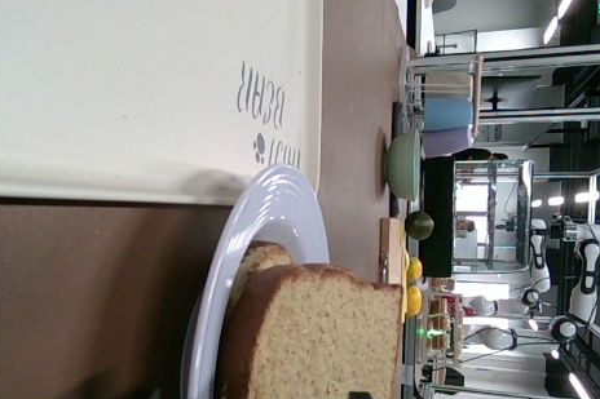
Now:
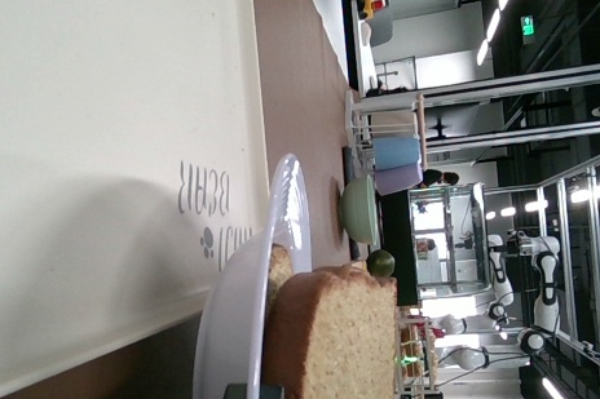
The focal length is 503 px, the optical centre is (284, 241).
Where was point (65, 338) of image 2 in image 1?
[133, 185]
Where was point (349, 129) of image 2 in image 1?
[402, 86]
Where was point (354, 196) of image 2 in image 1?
[400, 151]
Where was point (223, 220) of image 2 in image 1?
[275, 132]
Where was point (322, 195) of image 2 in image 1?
[369, 143]
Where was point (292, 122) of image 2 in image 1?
[348, 61]
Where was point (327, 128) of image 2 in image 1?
[381, 80]
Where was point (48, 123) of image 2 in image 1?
out of view
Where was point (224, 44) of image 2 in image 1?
out of view
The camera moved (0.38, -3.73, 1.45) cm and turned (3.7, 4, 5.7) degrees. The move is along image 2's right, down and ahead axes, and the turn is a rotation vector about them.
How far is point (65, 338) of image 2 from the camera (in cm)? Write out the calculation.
Same point in image 1: (133, 185)
Lens distortion: small
With the camera's turn undone = (133, 185) rotated by (-3.7, -4, -5.7) degrees = (91, 234)
Disparity in y = 234 − 338 = -104 px
Pixels from centre = 234 − 241 = -7 px
Depth = (focal length × move down − pixels from centre × move ahead) / disparity = (503 × (-3.73) − (-7) × 1.45) / (-104) = (-1876.19 − (-10.15)) / (-104) = -1866.04 / (-104) = 17.9 cm
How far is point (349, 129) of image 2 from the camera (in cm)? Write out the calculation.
Same point in image 1: (402, 86)
Lens distortion: small
With the camera's turn undone = (402, 86) rotated by (-3.7, -4, -5.7) degrees = (350, 114)
Disparity in y = 114 − 129 = -15 px
Pixels from centre = 114 − 241 = -127 px
Depth = (focal length × move down − pixels from centre × move ahead) / disparity = (503 × (-3.73) − (-127) × 1.45) / (-15) = (-1876.19 − (-184.15)) / (-15) = -1692.04 / (-15) = 112.8 cm
